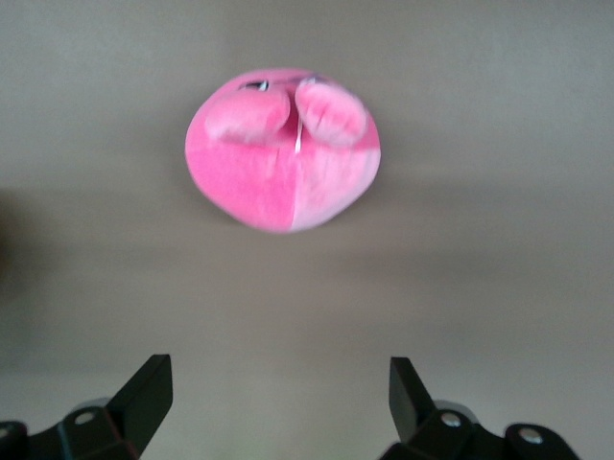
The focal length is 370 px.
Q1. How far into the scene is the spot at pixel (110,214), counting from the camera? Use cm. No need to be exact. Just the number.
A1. 44

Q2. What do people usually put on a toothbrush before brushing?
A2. Toothpaste

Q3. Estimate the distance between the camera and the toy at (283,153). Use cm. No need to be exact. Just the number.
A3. 29

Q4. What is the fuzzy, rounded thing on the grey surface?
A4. A plush toy

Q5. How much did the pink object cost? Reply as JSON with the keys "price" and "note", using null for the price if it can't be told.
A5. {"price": null, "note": "The price can't be told from the photo."}

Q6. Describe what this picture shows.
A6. A pink plush toy lies on a plain grey surface, with the two black fingers of a gripper visible at the bottom of the view.

